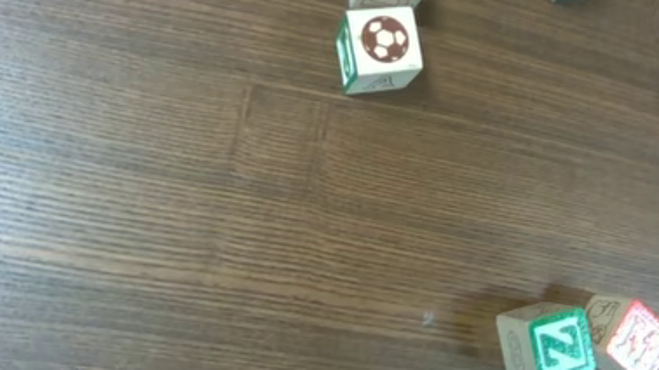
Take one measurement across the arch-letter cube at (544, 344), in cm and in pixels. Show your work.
True size: about 4.1 cm
Endpoints: (502, 354), (589, 335)
Apparent size = sqrt((589 - 502)^2 + (354 - 335)^2) = 89 px
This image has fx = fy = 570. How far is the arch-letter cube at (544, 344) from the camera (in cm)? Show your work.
Distance from the camera = focal length * true size / apparent size = 570 * 4.1 / 89 = 26.3 cm
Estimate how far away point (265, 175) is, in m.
0.259
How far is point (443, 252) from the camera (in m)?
0.275
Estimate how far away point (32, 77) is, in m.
0.240
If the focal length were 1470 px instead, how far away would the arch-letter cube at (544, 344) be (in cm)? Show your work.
Distance from the camera = focal length * true size / apparent size = 1470 * 4.1 / 89 = 67.7 cm
